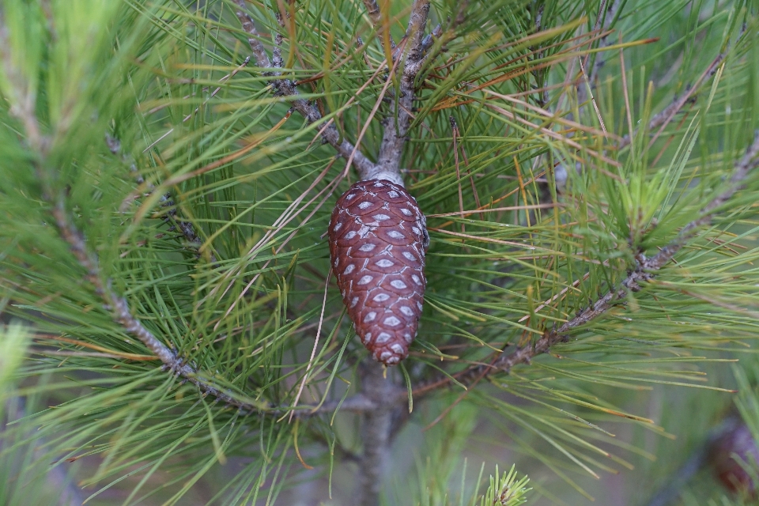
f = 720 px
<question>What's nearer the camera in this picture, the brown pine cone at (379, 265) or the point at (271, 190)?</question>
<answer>the brown pine cone at (379, 265)</answer>
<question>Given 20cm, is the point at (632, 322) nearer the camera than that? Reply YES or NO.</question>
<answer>NO</answer>
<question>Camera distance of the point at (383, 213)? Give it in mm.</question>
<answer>347mm</answer>
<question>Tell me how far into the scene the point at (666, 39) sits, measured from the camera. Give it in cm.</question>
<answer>49.7cm</answer>
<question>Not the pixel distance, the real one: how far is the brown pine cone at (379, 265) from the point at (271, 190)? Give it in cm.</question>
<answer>13.5cm</answer>
